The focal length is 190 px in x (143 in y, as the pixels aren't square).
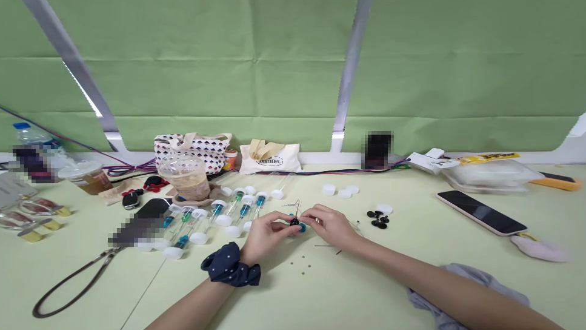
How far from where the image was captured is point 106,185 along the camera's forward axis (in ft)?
1.794

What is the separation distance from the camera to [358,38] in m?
0.507

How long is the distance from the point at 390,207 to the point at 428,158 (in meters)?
0.273

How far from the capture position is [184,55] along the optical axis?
485 millimetres

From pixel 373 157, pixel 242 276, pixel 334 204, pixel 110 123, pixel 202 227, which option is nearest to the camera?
pixel 242 276

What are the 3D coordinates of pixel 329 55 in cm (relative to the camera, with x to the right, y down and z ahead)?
(9.2, -36.9, 50.6)

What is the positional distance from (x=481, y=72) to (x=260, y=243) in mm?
715

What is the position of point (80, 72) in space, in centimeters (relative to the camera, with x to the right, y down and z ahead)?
(-63.7, -36.4, 54.9)

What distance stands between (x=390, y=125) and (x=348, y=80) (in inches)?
8.49

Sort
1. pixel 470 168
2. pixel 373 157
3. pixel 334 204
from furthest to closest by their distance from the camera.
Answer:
pixel 373 157 > pixel 470 168 > pixel 334 204

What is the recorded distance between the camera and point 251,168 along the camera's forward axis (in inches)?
24.86

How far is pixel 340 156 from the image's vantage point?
687 mm

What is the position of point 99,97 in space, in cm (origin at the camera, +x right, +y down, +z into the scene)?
(-63.7, -29.3, 60.4)

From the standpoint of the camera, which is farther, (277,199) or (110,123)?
(110,123)

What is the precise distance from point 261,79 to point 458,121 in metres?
0.592

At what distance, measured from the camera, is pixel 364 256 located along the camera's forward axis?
0.315 meters

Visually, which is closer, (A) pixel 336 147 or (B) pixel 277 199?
(B) pixel 277 199

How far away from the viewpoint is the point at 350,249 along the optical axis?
1.040ft

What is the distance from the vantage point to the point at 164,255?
35.9cm

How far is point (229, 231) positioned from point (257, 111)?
0.437 metres

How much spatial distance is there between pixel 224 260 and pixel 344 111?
61.3 cm

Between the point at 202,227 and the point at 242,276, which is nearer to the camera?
the point at 242,276

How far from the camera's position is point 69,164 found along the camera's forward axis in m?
0.499
